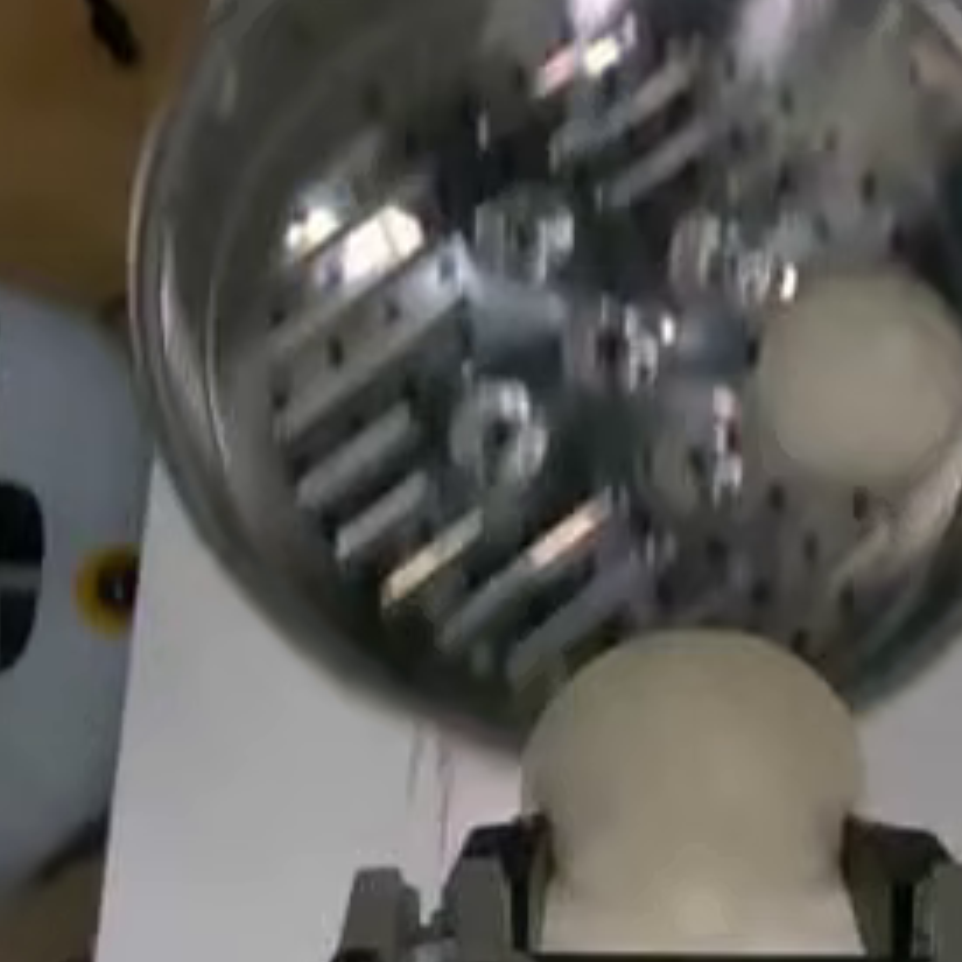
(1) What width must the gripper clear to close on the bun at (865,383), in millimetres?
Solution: About 75 millimetres, judging by the image.
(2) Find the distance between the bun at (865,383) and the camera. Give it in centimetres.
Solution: Estimated at 39.2 centimetres.
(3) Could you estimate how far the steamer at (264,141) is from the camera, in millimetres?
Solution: 406 millimetres.
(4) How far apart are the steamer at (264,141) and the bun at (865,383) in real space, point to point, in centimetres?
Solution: roughly 22.6 centimetres
